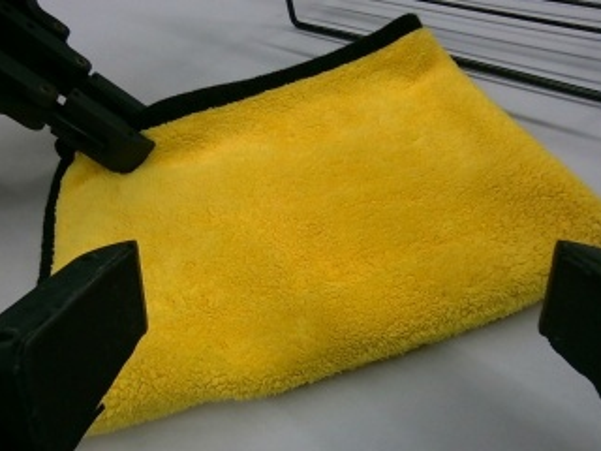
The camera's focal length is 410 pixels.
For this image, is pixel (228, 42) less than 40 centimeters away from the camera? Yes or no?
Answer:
yes
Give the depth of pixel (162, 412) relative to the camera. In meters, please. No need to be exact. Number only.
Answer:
0.14
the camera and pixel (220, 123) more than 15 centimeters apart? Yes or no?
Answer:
yes
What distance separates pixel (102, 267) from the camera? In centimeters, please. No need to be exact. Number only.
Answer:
8
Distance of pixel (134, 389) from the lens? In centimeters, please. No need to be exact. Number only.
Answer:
13
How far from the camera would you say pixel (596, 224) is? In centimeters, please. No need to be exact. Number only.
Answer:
13
